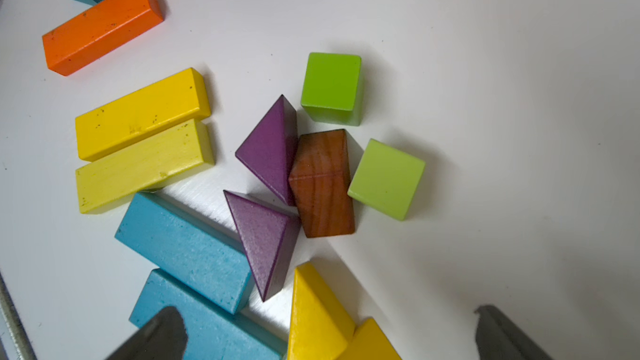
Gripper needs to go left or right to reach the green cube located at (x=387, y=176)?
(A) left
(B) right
(B)
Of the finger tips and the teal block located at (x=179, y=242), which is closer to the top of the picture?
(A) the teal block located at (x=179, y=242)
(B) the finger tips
(A)
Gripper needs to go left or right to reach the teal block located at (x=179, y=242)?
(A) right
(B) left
(B)
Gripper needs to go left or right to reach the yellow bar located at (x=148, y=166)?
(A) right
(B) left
(B)
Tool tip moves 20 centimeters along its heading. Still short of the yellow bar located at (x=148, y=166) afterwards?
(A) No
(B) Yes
(A)
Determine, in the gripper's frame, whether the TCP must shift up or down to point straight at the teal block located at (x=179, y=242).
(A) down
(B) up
(A)
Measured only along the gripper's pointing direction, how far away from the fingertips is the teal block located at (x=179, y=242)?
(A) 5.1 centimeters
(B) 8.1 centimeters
(B)
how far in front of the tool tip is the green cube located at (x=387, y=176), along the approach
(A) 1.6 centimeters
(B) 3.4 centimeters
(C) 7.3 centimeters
(C)
